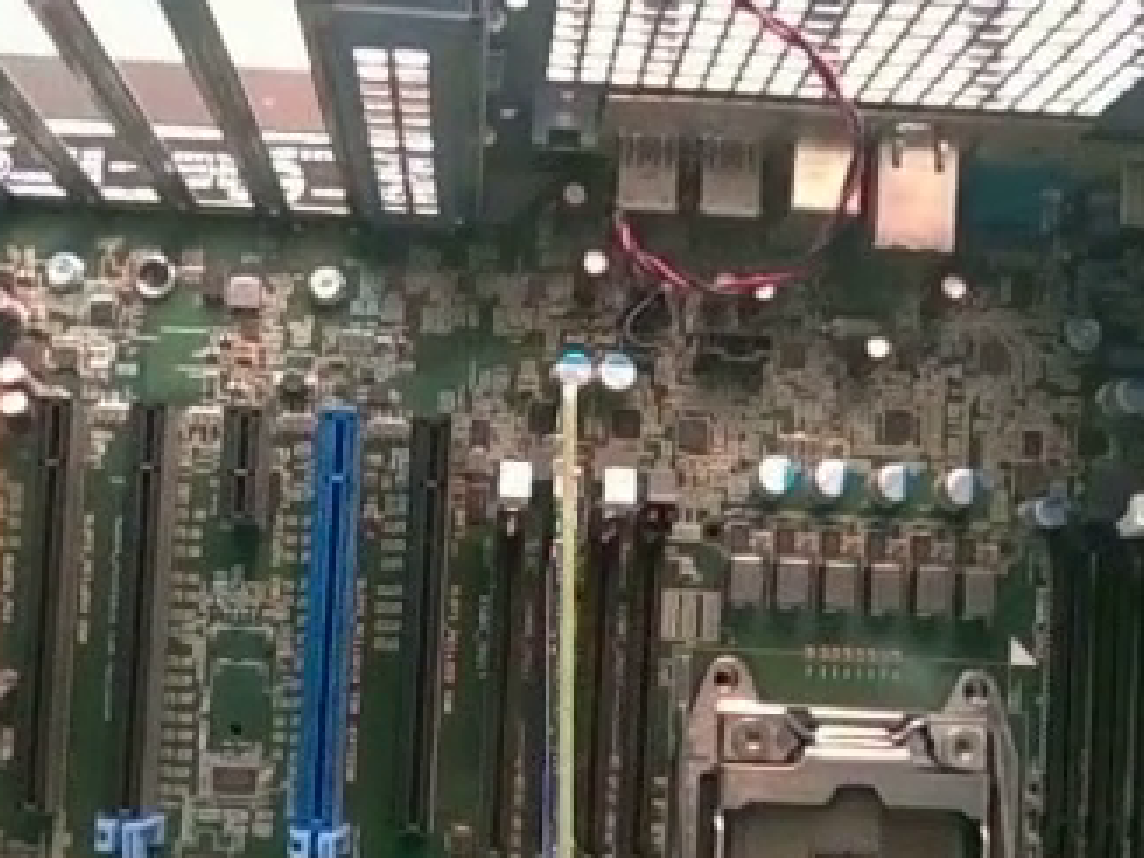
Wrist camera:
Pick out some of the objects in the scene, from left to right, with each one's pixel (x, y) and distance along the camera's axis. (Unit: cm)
- black PCIe slot: [64, 439]; 29.6 cm
- black PCIe slot: [141, 548]; 29.7 cm
- black RAM slot: [243, 436]; 29.9 cm
- black PCIe slot: [428, 537]; 30.0 cm

